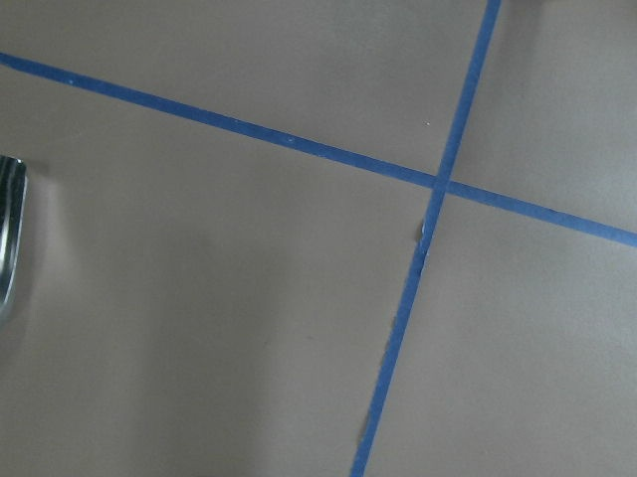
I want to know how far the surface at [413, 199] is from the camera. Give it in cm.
34.7 cm
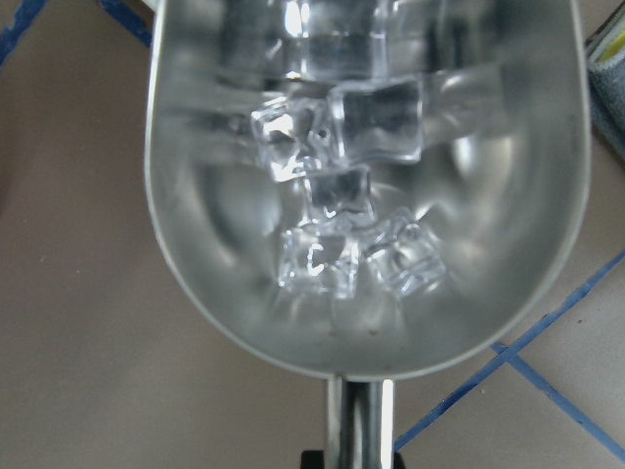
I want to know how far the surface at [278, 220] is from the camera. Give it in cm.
12.4 cm
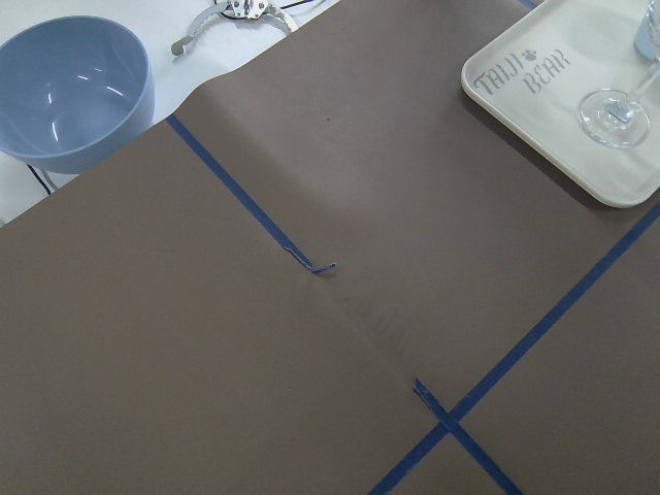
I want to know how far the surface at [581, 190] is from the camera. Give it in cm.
45.8 cm
